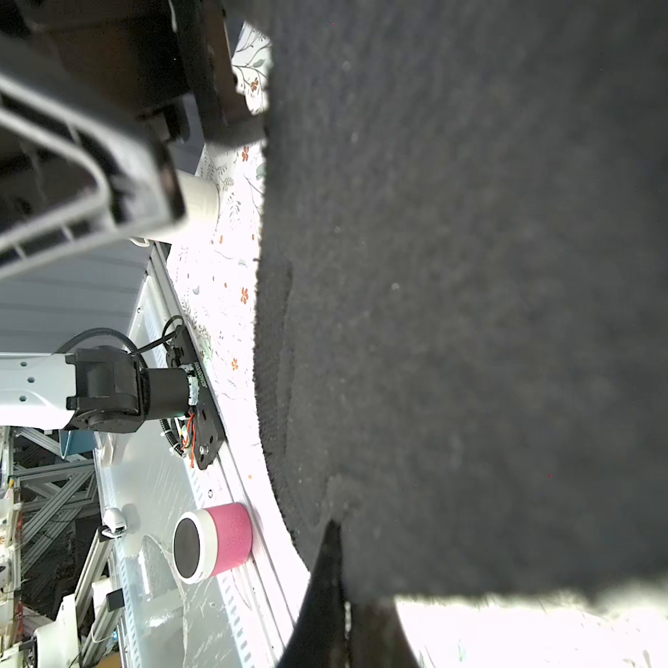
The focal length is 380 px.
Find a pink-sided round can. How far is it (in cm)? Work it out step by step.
Pixel: (213, 540)
Edges: (172, 551), (253, 535)
Apparent size = sqrt((253 - 172)**2 + (551 - 535)**2) = 83 px
Physical size ~ 8.4 cm
Distance = focal length * physical size / apparent size = 380 * 8.4 / 83 = 38.5 cm
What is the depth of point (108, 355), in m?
0.44
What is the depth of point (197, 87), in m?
0.14
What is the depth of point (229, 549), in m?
0.38
